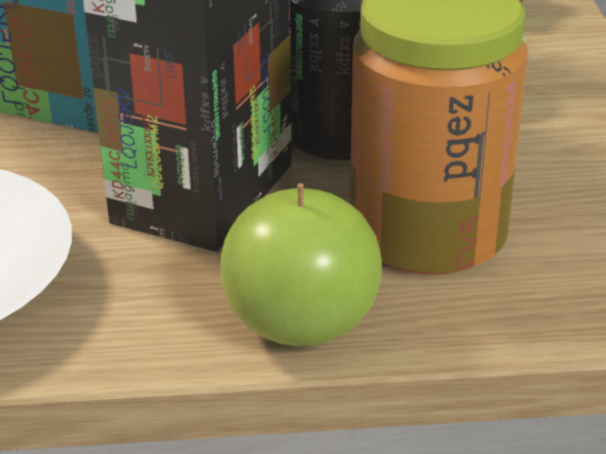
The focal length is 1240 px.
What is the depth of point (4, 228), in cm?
60.5
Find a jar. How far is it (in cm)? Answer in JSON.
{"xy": [436, 128], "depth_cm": 53.4}
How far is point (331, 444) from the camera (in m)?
1.37
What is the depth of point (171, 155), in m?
0.58
